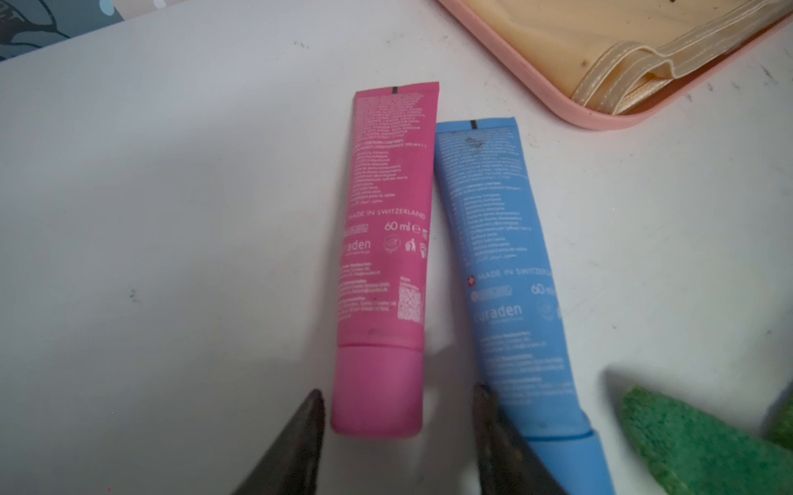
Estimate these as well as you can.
(1) is the pink tube at (385, 239) over 0.08 meters wide
Solution: no
(2) Whats the length of the pink tube at (385, 239)
Give it in m. Digits only.
Solution: 0.147
(3) Say which is more distant from the camera: the pink tube at (385, 239) or the white table at (172, 214).
Solution: white table
(4) Measure the blue tube at (502, 266) to the pink tube at (385, 239), straight line. Give it in m. Digits only.
Solution: 0.043
